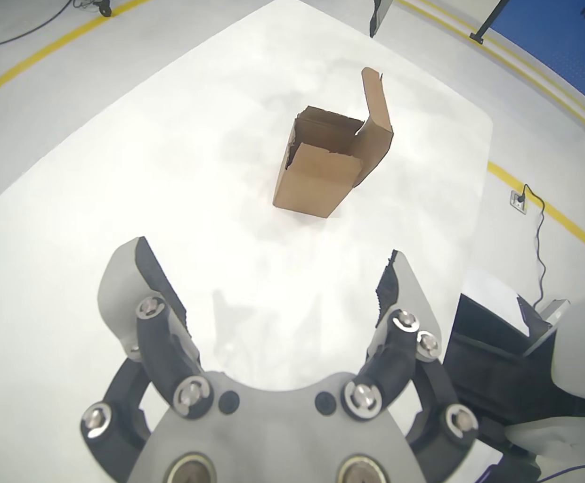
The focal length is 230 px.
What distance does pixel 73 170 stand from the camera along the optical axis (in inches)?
10.31

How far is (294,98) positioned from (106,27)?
5.919 feet

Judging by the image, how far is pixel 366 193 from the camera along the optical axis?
1.181 feet

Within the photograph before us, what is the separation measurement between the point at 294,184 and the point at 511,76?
2.846 meters

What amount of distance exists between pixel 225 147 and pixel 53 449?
0.394m

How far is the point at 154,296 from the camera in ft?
0.236

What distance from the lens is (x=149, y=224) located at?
0.868 ft

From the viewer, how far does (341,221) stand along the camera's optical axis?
1.086ft

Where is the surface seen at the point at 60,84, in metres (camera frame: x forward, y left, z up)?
(1.027, 1.235, 0.843)

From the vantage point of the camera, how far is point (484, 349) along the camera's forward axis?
0.588 meters

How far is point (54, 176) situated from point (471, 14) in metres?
3.279

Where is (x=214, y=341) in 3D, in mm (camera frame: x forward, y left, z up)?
(241, 85, -110)

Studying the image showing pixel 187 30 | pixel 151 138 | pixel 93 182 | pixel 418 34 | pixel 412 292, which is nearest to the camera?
pixel 412 292

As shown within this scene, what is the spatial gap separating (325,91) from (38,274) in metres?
0.509

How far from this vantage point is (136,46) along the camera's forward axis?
3.930 feet

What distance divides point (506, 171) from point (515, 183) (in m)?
0.086

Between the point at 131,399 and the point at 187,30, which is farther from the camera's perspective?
the point at 187,30

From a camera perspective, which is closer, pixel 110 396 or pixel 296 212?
pixel 110 396

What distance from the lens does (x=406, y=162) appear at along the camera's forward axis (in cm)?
40.5

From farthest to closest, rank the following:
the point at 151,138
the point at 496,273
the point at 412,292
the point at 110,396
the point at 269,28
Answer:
the point at 496,273
the point at 269,28
the point at 151,138
the point at 412,292
the point at 110,396

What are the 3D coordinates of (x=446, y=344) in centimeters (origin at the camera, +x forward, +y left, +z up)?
(31.1, -21.3, -14.2)

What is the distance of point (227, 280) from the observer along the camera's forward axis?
26.6 centimetres

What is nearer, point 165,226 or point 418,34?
point 165,226
